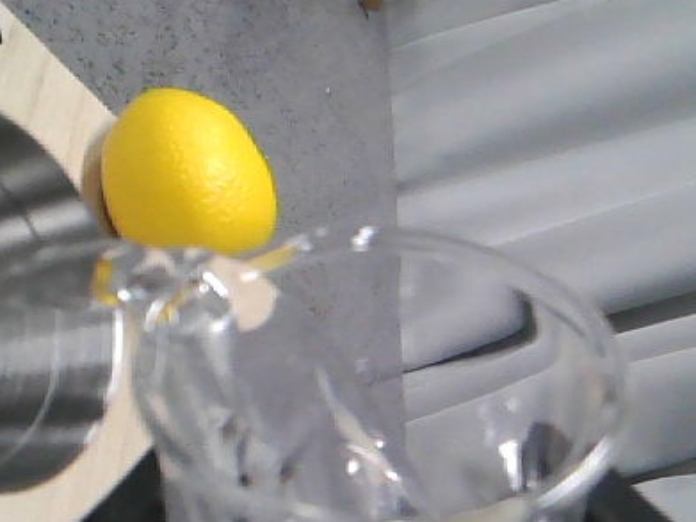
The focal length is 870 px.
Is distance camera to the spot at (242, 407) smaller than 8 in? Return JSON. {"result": true}
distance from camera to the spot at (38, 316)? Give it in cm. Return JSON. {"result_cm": 12.0}
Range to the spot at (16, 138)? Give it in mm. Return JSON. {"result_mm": 111}
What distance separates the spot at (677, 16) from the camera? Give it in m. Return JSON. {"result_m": 0.744}
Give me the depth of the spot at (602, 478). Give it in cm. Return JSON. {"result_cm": 9.7}
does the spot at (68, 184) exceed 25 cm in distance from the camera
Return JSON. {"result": false}
